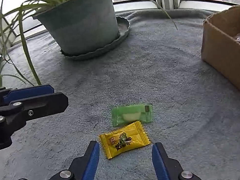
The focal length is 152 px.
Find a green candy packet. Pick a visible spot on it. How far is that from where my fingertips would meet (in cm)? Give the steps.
Where the fingertips would meet: at (125, 149), depth ≈ 12.9 cm
Green candy packet: at (132, 114), depth ≈ 16.9 cm
Forward = object depth − fingertip depth = 16.9 − 12.9 = 4.0 cm
Right of the fingertips ≈ 0.8 cm
Down from the fingertips ≈ -2.9 cm
Straight-line distance = √(forward² + right² + down²) = √(4.0² + 0.8² + (-2.9)²) = 5.0 cm
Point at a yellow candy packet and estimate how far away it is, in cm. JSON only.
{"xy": [124, 140], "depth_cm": 14.9}
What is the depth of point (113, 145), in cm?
15.1
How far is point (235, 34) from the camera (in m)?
0.186
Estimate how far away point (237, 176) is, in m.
0.104
